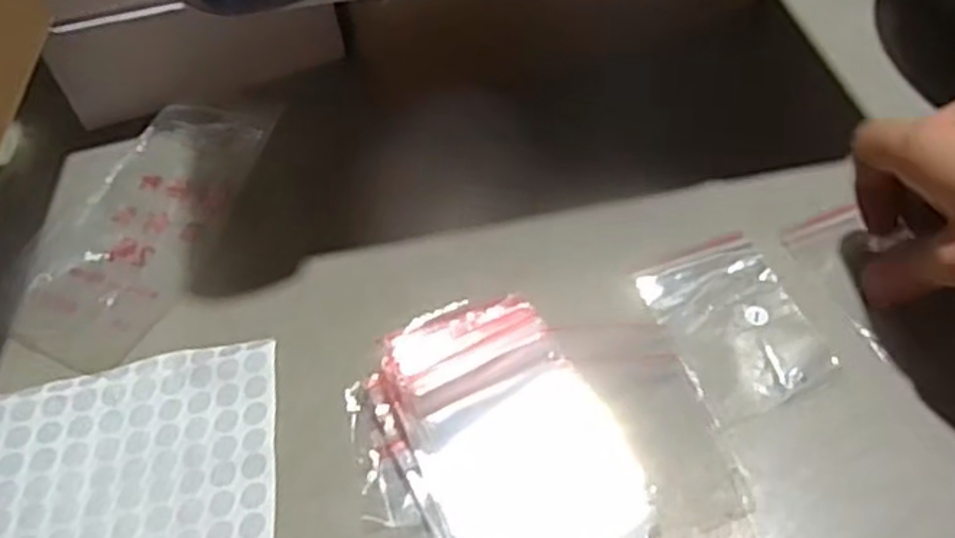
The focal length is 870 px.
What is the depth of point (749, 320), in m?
0.37
